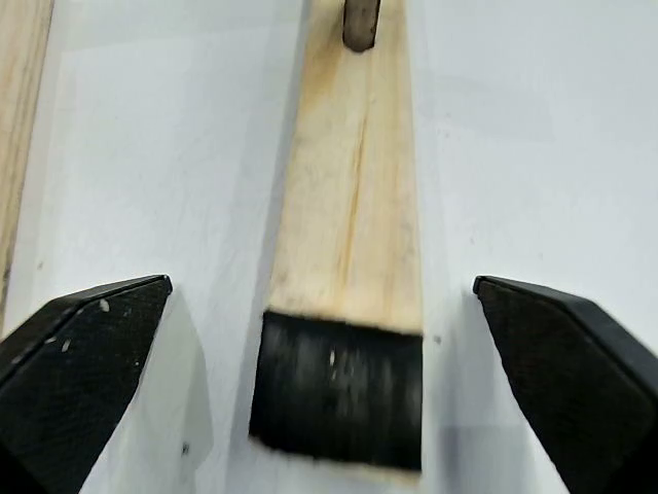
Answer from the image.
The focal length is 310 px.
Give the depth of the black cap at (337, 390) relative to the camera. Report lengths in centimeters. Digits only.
8
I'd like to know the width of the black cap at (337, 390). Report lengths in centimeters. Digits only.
4
